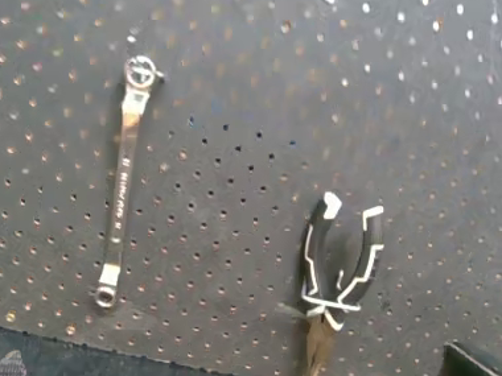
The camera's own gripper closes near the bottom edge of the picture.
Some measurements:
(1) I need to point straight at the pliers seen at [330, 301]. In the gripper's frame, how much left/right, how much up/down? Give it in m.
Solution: Move the gripper 0.069 m right and 0.130 m down.
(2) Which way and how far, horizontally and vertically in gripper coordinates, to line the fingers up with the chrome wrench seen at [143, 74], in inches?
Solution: You'd move 2.9 in left and 1.1 in up.
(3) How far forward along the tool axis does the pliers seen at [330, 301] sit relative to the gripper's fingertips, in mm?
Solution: The pliers seen at [330, 301] is 198 mm ahead.
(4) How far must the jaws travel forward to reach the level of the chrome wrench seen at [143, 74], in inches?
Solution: Around 9.6 in to go.
